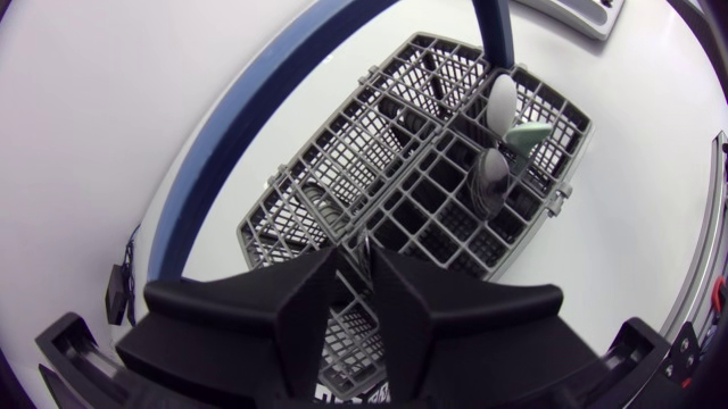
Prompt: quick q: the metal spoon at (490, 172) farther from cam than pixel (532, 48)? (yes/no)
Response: no

